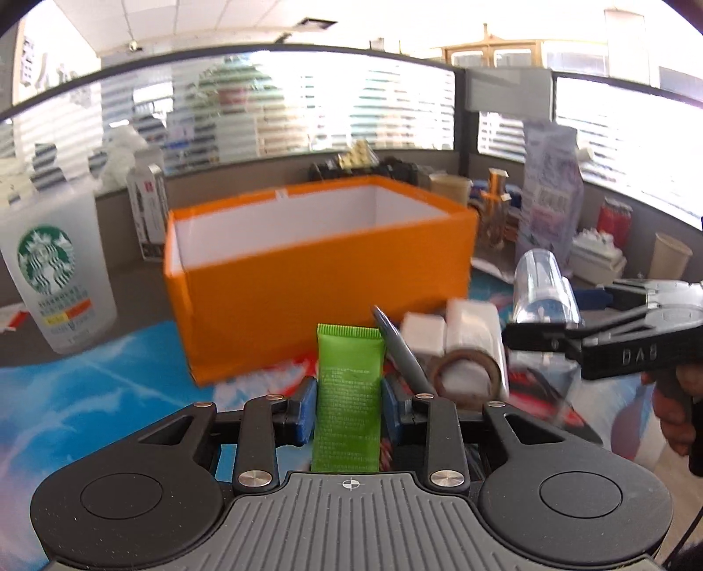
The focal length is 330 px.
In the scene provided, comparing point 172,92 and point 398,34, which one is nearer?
point 172,92

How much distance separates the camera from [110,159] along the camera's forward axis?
39.0cm

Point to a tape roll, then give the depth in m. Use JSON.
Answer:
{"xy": [465, 377], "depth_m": 0.231}

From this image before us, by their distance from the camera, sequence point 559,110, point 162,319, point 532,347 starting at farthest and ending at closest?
1. point 559,110
2. point 162,319
3. point 532,347

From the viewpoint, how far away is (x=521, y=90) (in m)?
0.517

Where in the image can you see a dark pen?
(397, 346)

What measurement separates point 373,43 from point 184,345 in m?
6.034

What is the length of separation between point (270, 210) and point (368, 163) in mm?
291

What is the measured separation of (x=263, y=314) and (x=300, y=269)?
0.043 metres

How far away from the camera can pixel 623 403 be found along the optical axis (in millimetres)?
206

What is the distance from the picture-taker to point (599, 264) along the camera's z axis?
37.5 centimetres

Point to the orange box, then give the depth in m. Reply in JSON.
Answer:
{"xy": [317, 272], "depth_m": 0.244}

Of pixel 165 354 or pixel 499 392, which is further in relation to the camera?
pixel 165 354

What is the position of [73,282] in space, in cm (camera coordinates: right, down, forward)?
(-29.2, -2.3, 25.0)

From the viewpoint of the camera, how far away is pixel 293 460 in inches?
7.63

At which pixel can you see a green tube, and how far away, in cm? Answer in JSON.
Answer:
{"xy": [349, 387], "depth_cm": 13.4}

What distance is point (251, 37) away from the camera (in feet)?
11.750

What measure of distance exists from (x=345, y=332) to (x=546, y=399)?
0.635 ft

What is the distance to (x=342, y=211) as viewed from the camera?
0.449 m

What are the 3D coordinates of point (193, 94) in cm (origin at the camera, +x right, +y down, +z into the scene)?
(-26.1, -34.4, 41.2)

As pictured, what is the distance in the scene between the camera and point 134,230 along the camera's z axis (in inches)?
18.03
